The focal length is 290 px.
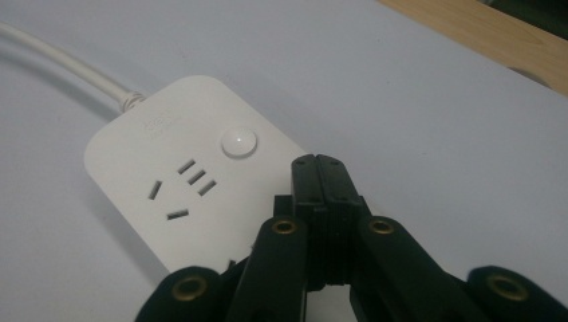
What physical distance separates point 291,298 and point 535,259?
14.9 cm

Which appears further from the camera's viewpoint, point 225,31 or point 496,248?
point 225,31

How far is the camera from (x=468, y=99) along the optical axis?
0.596ft

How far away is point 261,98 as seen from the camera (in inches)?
6.78

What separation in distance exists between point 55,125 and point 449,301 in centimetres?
18.9

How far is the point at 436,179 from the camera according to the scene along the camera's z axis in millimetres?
153

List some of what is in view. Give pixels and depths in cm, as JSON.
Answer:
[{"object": "round button", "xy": [240, 141], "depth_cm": 11.9}, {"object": "strip", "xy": [181, 181], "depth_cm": 11.1}]

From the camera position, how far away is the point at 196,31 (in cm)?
19.7

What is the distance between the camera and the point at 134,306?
0.386 feet

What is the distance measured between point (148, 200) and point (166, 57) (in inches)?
4.48

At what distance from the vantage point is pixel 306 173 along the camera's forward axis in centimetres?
8.7

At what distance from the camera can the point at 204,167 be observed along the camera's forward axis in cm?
11.4

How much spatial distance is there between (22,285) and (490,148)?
23.9 cm

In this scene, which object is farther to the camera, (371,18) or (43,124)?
(371,18)

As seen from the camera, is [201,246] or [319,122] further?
[319,122]

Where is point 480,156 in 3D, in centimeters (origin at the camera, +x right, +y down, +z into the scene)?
(11.1, -0.2, 16.3)

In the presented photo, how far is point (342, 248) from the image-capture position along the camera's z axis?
73 millimetres

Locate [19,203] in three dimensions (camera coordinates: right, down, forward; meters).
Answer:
(-0.123, 0.020, 0.135)
